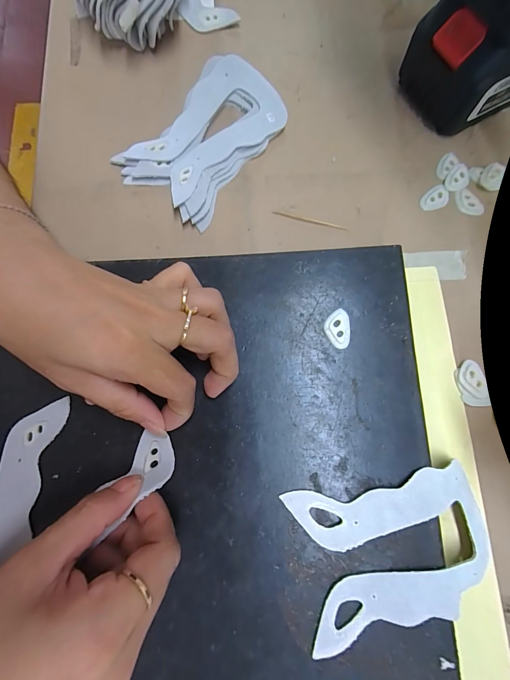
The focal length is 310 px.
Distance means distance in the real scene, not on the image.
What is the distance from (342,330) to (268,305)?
5.2cm

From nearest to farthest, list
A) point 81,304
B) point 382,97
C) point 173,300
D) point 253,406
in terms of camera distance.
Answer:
1. point 81,304
2. point 173,300
3. point 253,406
4. point 382,97

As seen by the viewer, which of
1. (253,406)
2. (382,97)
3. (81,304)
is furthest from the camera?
(382,97)

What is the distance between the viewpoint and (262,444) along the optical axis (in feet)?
0.635

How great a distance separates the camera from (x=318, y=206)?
250mm

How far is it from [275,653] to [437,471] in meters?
0.135

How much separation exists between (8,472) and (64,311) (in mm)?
120

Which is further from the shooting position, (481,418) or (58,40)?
(58,40)

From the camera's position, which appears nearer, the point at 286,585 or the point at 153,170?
the point at 286,585

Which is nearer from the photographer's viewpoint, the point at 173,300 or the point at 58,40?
the point at 173,300

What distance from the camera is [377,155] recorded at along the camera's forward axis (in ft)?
0.858

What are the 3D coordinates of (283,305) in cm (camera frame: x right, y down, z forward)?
(1.9, -2.3, 21.0)

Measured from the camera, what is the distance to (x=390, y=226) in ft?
0.817

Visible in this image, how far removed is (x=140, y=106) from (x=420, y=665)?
0.437 metres

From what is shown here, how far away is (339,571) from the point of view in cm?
17.7

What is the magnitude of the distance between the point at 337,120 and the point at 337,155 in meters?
0.036

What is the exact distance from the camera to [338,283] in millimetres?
214

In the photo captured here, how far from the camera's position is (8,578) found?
133 millimetres

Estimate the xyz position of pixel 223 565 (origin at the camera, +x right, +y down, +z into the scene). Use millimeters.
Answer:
(-18, 130, 180)

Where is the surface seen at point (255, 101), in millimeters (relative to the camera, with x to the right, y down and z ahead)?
(0, -196, 258)

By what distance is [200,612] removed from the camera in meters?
0.175

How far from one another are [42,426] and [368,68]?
39.0 centimetres

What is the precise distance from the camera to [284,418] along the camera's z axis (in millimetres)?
196
